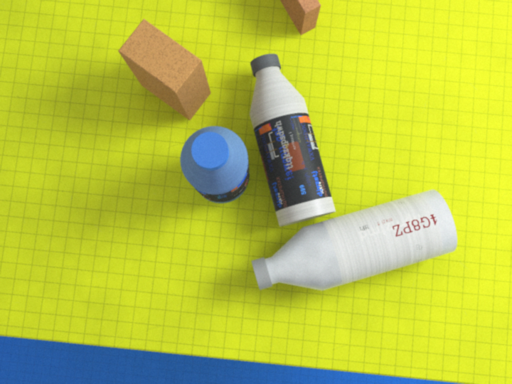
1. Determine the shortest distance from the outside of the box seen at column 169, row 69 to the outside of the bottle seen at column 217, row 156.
Approx. 3.9 cm
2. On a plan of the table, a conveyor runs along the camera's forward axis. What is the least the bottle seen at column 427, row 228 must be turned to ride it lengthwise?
Approx. 75 deg
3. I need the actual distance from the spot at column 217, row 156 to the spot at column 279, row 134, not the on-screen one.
Approx. 10.7 cm
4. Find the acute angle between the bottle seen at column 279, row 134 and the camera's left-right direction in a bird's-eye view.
Approx. 75 deg
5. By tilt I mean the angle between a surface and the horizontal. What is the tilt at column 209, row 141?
Approx. 0 deg
